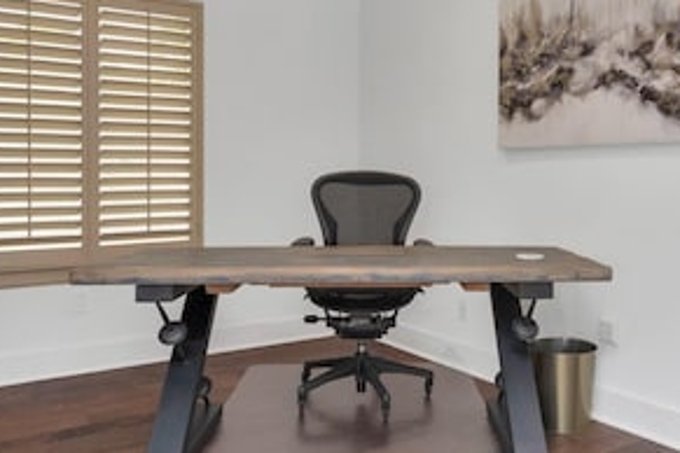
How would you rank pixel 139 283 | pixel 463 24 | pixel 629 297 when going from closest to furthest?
pixel 139 283, pixel 629 297, pixel 463 24

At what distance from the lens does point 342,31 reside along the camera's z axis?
15.0 feet

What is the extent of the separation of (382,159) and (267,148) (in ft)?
2.40

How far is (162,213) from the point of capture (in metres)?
4.10

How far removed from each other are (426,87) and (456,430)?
199cm

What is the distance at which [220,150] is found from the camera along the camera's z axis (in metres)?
4.25

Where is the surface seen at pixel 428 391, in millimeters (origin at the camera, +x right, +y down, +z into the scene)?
(438, 769, 3341)

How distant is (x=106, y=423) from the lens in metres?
3.17

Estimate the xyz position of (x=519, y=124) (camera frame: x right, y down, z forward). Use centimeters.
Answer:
(89, -50, 328)

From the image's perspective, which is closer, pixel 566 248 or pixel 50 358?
pixel 566 248

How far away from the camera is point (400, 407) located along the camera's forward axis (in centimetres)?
319

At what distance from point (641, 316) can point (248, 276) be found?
160cm

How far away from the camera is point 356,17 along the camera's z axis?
462 cm

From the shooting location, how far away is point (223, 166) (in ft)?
14.0

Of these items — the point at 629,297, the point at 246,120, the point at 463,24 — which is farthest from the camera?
the point at 246,120

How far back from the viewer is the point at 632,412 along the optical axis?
9.22ft

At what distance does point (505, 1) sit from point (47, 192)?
2.56 m

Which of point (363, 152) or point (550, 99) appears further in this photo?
point (363, 152)

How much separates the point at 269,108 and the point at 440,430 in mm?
2336

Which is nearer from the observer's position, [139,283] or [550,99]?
[139,283]

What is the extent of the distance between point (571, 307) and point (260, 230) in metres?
2.07

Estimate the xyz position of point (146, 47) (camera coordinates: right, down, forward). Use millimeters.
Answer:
(-1080, -1026, 3965)

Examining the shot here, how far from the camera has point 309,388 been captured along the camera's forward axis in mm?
3228
